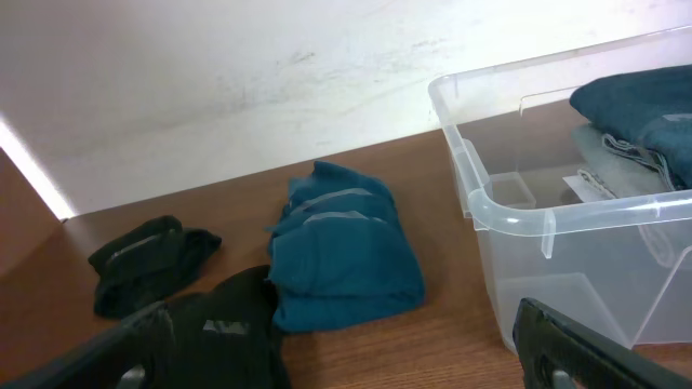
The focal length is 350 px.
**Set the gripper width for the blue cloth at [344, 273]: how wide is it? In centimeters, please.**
12 centimeters.

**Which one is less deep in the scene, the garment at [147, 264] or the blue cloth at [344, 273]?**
The blue cloth.

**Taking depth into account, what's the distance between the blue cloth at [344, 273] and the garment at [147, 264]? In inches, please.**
10 inches.

